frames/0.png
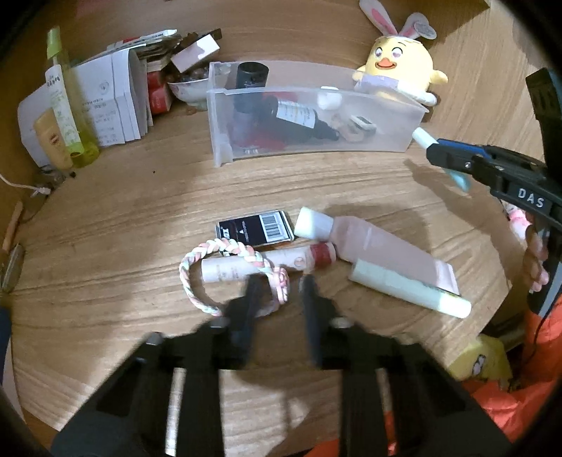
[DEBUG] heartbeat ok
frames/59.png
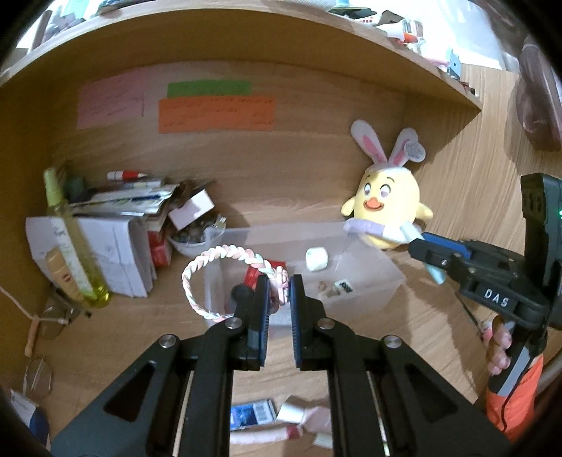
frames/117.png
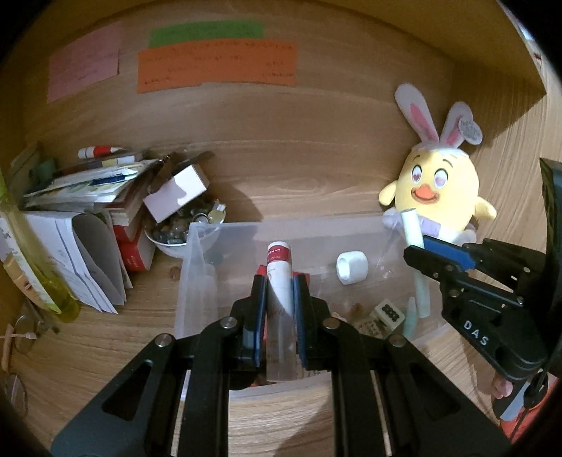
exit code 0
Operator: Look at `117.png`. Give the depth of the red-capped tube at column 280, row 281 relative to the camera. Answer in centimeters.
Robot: 11.7 centimetres
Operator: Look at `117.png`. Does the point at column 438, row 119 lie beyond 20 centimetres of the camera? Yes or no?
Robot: yes
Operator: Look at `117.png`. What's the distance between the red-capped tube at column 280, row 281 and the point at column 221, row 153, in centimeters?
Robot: 22.3 centimetres
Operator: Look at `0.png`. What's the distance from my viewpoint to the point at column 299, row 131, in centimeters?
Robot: 19.9 centimetres
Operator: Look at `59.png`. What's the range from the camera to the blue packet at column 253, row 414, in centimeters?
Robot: 16.0 centimetres
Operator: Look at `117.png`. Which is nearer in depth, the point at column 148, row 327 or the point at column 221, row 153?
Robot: the point at column 148, row 327
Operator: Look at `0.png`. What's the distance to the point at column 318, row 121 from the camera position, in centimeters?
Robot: 19.3 centimetres
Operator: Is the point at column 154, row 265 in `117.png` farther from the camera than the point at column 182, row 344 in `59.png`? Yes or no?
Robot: yes
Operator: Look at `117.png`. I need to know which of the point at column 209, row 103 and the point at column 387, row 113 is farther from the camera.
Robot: the point at column 387, row 113
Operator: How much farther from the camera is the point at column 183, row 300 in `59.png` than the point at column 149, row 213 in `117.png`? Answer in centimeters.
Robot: 5.8 centimetres
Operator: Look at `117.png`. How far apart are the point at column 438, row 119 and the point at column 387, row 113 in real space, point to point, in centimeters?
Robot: 13.7 centimetres
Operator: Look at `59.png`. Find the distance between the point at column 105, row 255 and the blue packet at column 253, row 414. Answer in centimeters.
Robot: 27.4 centimetres
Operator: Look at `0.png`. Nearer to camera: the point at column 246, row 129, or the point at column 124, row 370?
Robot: the point at column 124, row 370
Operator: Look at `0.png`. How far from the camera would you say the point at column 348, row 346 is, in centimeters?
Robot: 6.6 centimetres
